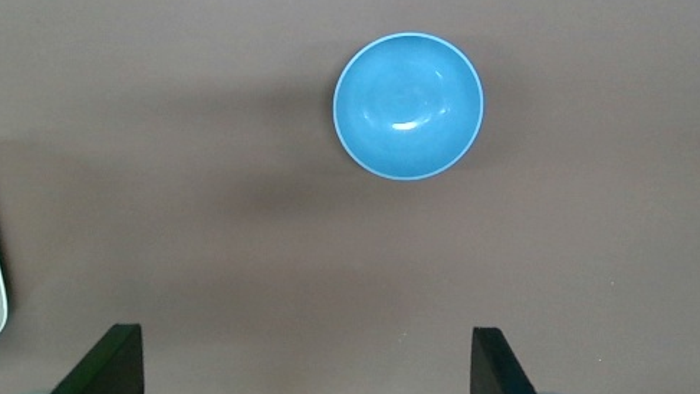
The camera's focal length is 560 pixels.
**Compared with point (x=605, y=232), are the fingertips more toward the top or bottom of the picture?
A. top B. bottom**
B

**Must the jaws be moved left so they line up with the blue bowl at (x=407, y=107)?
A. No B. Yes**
A

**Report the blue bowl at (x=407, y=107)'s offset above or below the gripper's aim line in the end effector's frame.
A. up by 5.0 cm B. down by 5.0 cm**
A

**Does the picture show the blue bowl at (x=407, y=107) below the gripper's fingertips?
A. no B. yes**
A

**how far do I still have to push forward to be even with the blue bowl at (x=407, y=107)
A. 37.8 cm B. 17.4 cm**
A

